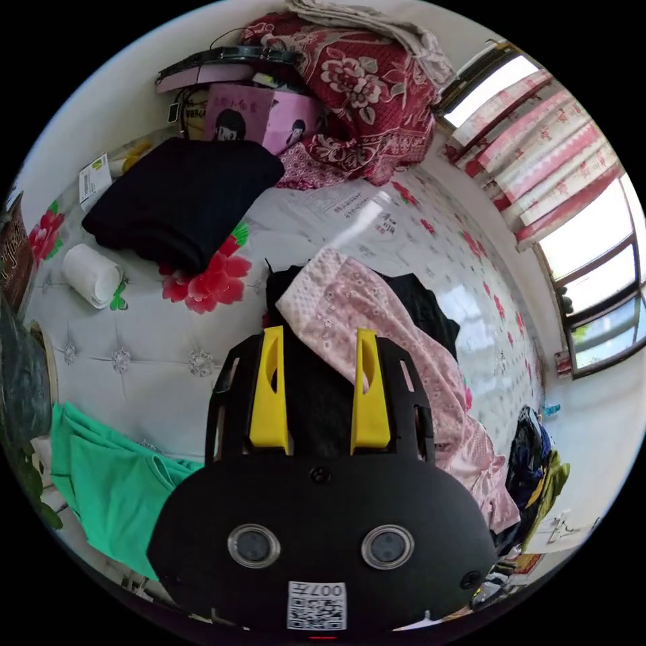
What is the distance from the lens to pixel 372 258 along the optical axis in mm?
527

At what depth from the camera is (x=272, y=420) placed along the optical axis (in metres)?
0.067

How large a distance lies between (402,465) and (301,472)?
0.032 metres

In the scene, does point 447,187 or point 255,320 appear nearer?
point 255,320

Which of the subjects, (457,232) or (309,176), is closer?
(309,176)

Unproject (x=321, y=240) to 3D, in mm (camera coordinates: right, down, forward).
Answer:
(-11, -239, 472)

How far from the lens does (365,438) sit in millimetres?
63

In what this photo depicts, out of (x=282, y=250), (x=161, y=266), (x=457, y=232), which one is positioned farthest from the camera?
(x=457, y=232)

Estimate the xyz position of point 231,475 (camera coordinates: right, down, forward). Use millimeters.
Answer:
(-29, 45, 44)

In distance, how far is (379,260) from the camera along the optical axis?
53.8 cm

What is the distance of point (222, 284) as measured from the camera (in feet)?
1.085

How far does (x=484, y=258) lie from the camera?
43.32 inches

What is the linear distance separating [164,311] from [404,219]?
35.60 inches

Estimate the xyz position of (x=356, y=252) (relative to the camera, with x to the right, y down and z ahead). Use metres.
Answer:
(0.086, -0.219, 0.506)

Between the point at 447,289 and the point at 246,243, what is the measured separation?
73.5cm

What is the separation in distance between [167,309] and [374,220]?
26.74 inches

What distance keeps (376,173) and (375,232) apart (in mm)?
420

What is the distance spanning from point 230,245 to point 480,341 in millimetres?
984

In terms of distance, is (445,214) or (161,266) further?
(445,214)

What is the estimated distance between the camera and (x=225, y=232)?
328 millimetres

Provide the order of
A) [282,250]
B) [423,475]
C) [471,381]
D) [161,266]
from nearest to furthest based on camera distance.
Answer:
[423,475] < [161,266] < [282,250] < [471,381]

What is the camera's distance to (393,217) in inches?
26.60

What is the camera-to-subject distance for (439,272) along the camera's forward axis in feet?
2.223
